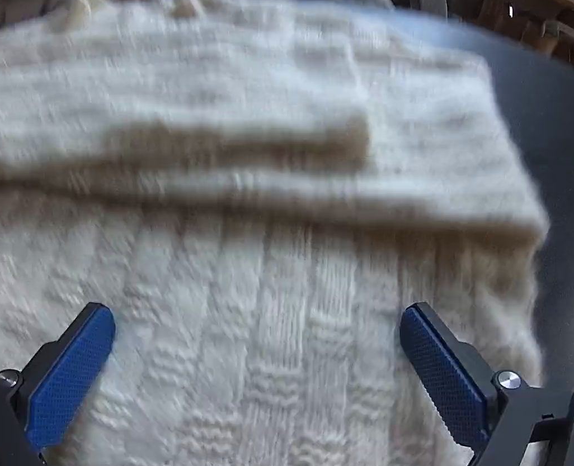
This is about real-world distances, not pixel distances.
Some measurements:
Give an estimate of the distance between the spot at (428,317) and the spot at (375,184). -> Estimated: 5.4 cm.
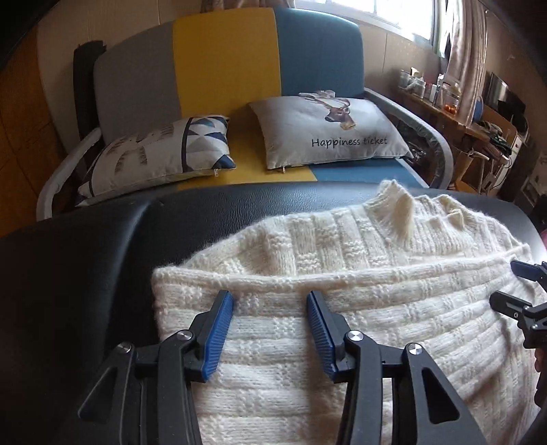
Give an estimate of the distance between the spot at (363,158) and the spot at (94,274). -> Estimated: 70.4 cm.
